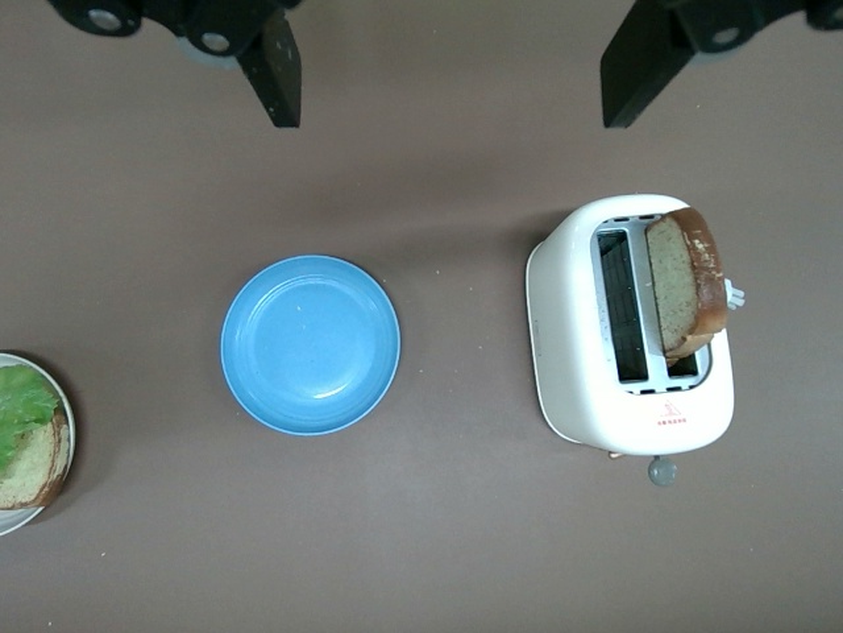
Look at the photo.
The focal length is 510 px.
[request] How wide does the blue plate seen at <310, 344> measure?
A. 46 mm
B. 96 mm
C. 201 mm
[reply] C.
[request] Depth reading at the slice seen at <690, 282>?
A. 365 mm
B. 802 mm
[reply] A.
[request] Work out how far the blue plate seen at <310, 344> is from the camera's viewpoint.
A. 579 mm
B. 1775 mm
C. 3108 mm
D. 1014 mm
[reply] A.
